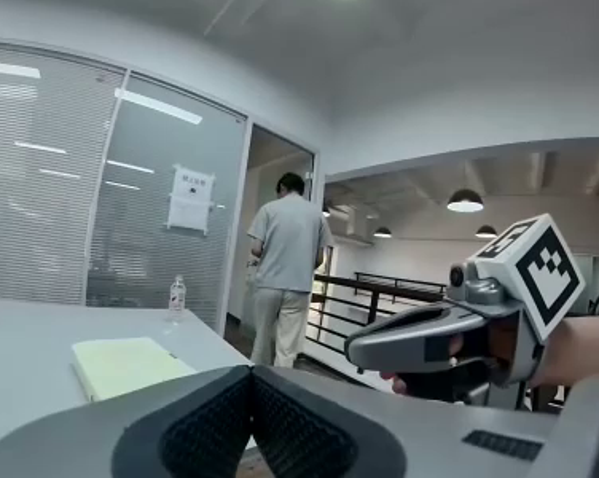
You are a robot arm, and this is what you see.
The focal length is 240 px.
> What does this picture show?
A wide-angle view from a gripper shows a table with a bottle and a pale yellow-green book, a person with their back turned near a doorway, and a hand-held device with a black-and-white marker.
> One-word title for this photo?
Office
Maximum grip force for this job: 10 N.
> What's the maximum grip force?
The maximum grip force is 10 N.
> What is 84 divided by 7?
It's 12.
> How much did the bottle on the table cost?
I can't tell the bottle's price from a photo.
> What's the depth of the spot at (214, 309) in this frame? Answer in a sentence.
The distance between the lens and the spot at (214, 309) is 6.0 ft.
